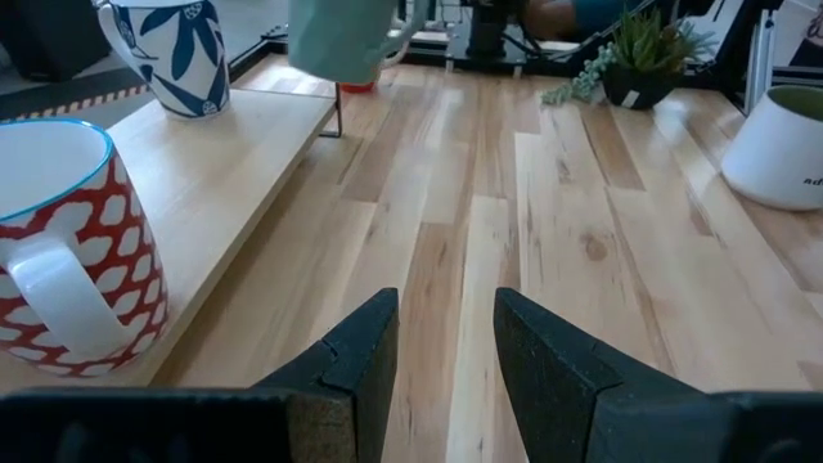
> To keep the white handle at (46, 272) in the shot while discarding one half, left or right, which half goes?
right
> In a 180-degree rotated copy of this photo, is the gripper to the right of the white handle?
no
